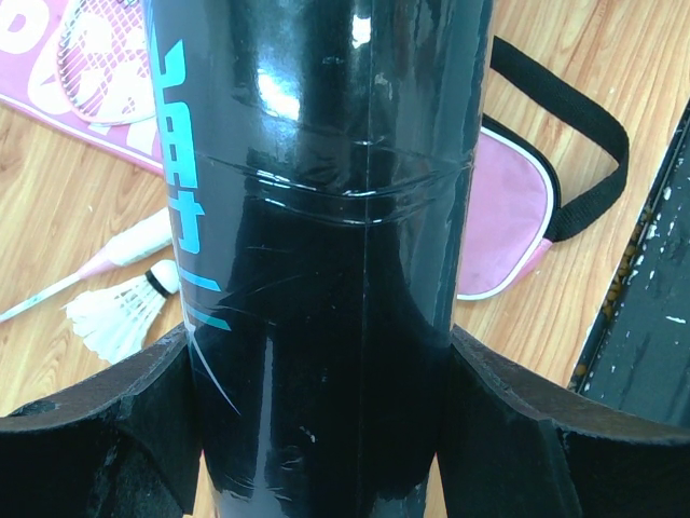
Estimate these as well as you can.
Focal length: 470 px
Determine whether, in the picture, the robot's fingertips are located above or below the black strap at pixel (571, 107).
Below
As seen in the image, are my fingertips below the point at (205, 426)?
No
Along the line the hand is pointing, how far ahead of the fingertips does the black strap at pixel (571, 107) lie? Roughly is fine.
About 7 inches
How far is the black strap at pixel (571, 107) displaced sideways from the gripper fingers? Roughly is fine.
6 inches to the right
